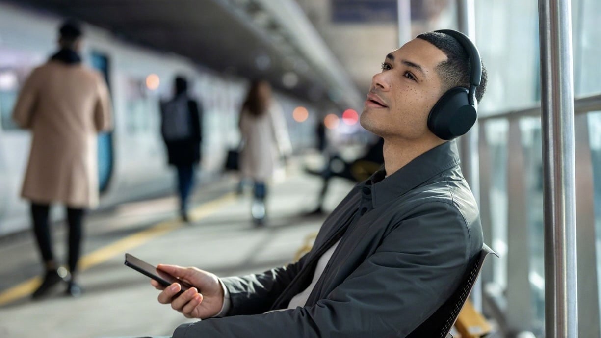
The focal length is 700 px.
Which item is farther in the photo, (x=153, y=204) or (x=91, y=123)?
(x=153, y=204)

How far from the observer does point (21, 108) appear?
4746 mm

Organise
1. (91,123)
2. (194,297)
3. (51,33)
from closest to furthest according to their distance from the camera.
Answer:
(194,297), (91,123), (51,33)

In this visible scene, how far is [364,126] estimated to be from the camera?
1.73 m

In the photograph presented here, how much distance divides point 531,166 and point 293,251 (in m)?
2.46

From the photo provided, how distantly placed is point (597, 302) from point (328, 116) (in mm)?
41137

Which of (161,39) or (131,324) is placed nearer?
(131,324)

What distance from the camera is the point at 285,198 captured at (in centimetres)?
1160

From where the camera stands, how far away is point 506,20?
5590 mm

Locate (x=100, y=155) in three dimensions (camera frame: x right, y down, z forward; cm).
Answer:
(-305, -20, 1070)

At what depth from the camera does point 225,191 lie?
43.1 ft

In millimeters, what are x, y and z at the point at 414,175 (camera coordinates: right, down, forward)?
(270, 15, 1658)

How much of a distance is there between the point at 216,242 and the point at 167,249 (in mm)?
593

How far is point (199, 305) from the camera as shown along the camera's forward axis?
1.89 meters

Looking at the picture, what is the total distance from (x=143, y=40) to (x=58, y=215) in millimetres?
6732

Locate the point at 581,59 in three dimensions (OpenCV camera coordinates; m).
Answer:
(1.30, -0.51, 3.26)

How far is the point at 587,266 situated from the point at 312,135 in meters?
44.7

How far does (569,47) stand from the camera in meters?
1.53

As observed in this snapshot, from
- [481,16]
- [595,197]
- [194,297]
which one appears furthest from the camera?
[481,16]

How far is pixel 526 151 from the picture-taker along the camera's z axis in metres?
4.85

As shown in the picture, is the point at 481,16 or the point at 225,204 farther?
the point at 225,204

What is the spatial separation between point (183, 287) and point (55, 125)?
3277 mm

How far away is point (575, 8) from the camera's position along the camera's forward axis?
11.1 feet
